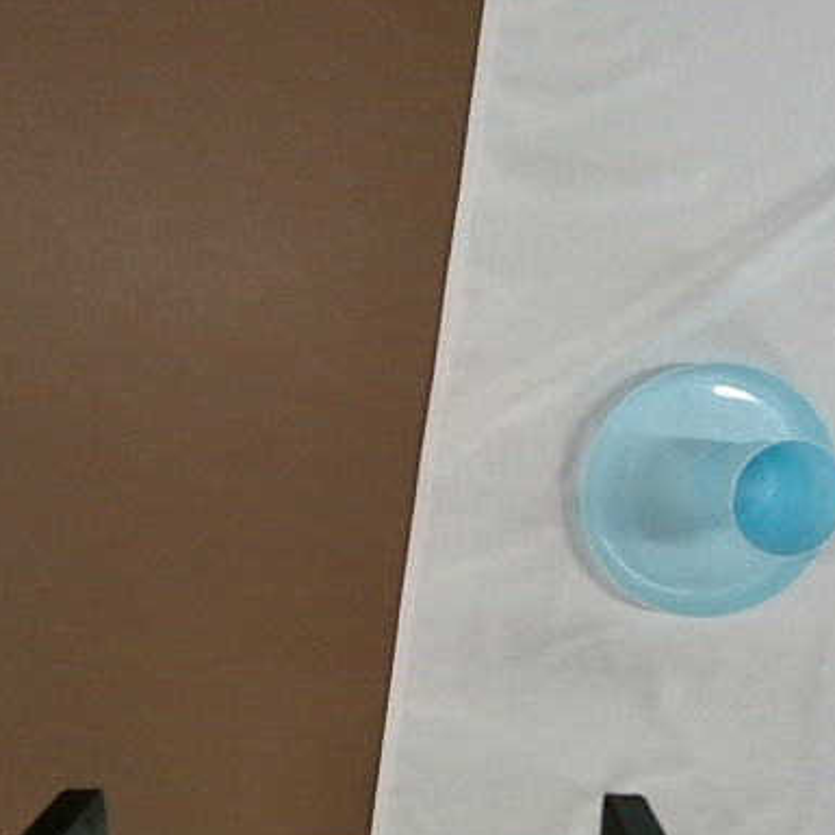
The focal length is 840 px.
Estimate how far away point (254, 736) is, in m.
0.652
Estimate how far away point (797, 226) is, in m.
0.578
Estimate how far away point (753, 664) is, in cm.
63.7
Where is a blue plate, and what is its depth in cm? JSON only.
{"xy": [675, 582], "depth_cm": 62.0}
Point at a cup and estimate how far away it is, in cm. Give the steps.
Location: (786, 491)
Edges: (773, 441), (773, 554)
Span in pixels = 554 - 441 = 113 px
Actual span ≈ 7.2 cm
Distance from the camera = focal length × actual span / span in pixels = 840 × 7.2 / 113 = 53.5 cm
